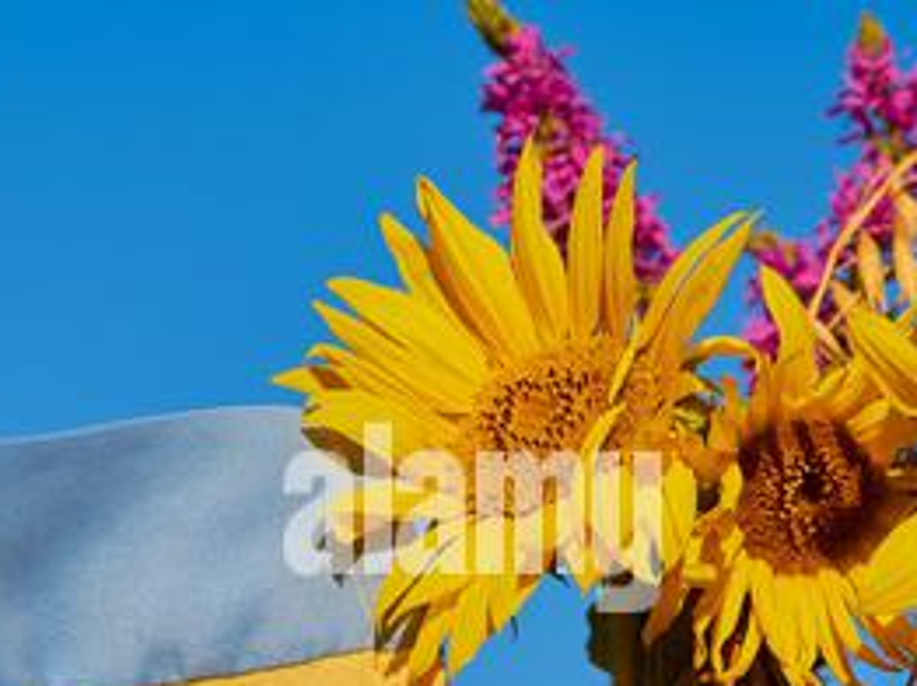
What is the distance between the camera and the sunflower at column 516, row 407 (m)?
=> about 0.744 meters
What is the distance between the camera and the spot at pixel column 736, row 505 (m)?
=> about 0.719 meters
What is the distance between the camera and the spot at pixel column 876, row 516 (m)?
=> about 0.731 meters
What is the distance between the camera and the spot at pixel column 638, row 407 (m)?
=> about 0.721 meters
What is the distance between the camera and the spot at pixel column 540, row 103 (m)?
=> about 0.947 meters
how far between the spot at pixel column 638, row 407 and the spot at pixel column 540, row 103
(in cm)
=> about 25.0 centimeters
